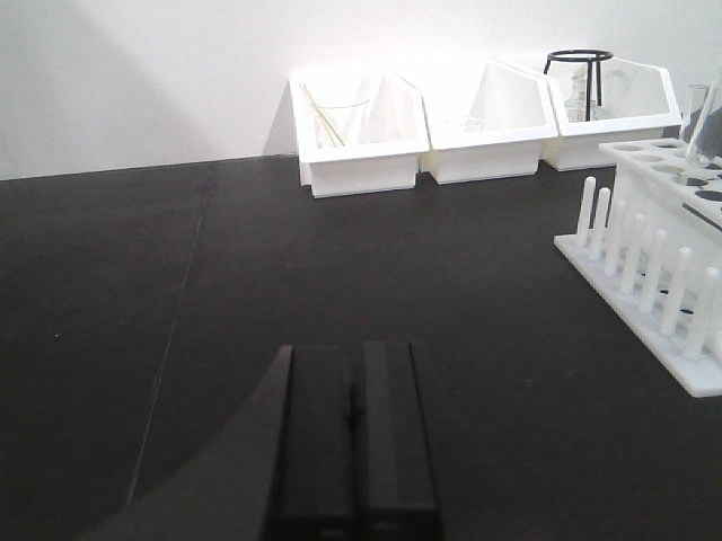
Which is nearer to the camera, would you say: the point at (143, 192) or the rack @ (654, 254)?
the rack @ (654, 254)
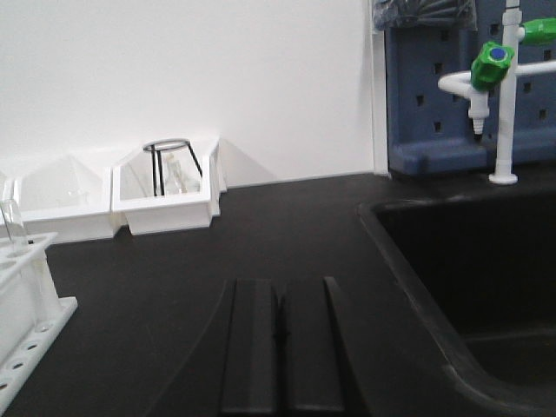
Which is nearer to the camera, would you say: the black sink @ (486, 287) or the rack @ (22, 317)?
the rack
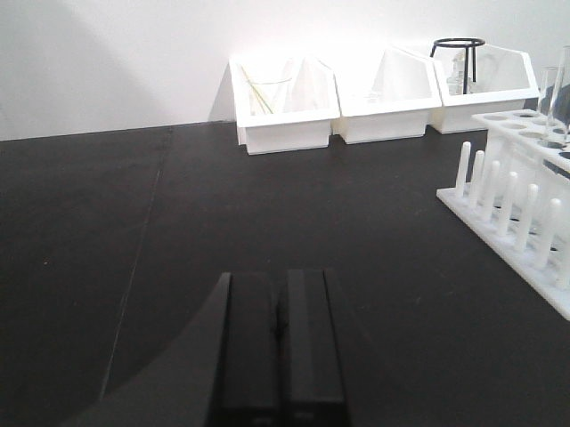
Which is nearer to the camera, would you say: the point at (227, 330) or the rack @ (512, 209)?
the point at (227, 330)
